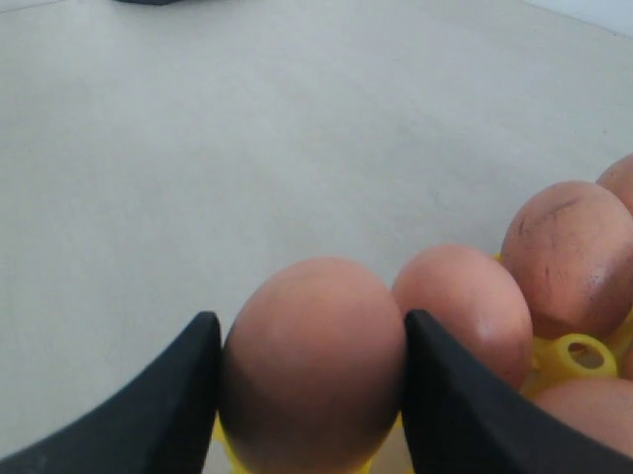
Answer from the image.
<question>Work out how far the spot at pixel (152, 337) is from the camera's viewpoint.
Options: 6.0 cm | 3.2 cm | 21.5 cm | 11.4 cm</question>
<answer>21.5 cm</answer>
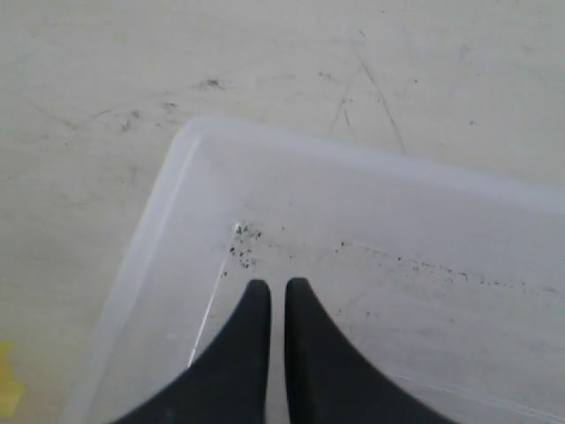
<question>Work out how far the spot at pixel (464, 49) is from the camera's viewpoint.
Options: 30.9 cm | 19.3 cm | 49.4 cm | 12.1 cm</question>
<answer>19.3 cm</answer>
